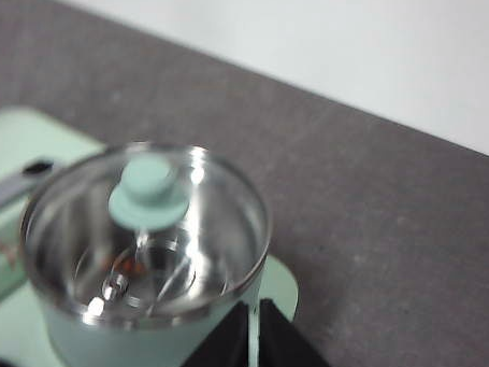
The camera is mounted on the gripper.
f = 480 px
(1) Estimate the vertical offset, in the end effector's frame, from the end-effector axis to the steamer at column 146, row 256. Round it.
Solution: Down 0.09 m
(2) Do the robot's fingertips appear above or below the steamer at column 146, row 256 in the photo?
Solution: Below
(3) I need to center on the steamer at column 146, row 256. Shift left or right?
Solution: Left
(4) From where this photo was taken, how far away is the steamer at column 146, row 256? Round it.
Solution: Roughly 0.35 m
